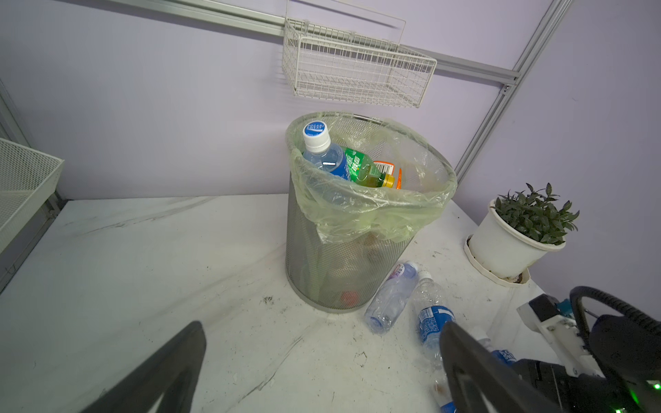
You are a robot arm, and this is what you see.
Input: What's the sideways direction that gets the gripper in line with the bin at pixel column 354, row 225?
1: left
2: right
Output: 2
Input: In this photo, is the gripper on the left or the right side of the green bottle?
1: left
2: right
Output: 1
Input: Does a forward translation of 3 inches leave the gripper's fingertips short of the point level with the bin at pixel column 354, row 225?
1: No
2: Yes
Output: 2
Input: Moving the gripper 20 inches ahead, are its fingertips left short of the green bottle?
1: Yes
2: No
Output: 2
